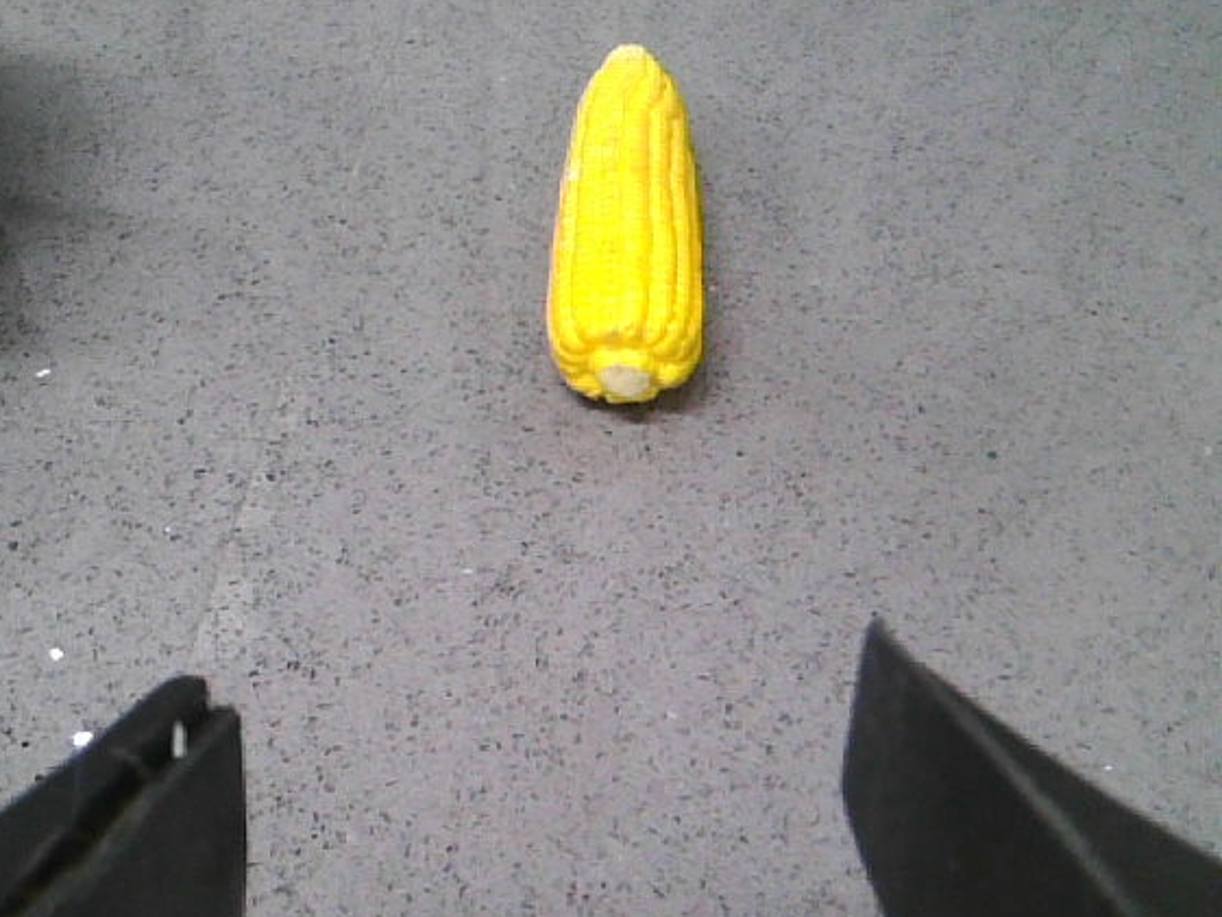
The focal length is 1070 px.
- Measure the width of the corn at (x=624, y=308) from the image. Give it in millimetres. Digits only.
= 49
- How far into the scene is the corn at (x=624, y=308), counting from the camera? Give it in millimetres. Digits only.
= 333
